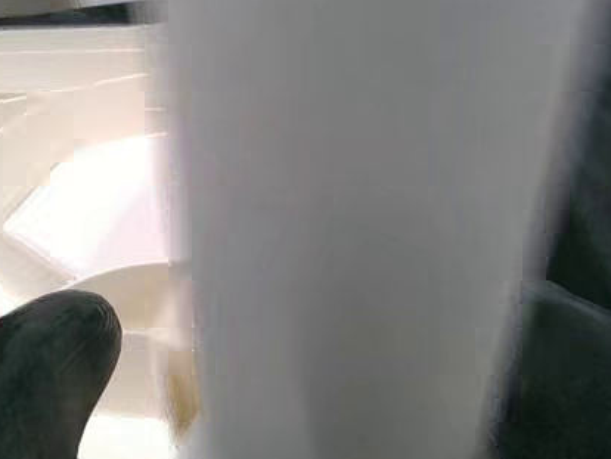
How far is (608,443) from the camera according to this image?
6.8 cm

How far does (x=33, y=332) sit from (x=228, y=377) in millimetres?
29

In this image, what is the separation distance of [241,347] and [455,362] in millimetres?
21

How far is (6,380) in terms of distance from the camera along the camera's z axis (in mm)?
64

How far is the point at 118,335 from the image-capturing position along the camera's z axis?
0.094 metres

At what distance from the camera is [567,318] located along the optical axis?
0.077m

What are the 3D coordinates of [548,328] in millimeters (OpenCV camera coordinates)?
(30, 12, 77)

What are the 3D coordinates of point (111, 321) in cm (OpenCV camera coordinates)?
(-3.1, 1.5, 9.1)

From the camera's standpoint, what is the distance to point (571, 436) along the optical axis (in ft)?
0.234

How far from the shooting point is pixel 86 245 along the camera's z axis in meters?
0.219

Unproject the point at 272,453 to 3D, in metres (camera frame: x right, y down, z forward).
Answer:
(-0.004, 0.024, 0.063)

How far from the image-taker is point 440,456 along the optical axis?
2.52 inches

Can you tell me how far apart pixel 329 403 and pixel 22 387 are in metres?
0.035

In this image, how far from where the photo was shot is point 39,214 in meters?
0.244

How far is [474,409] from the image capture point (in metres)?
0.064
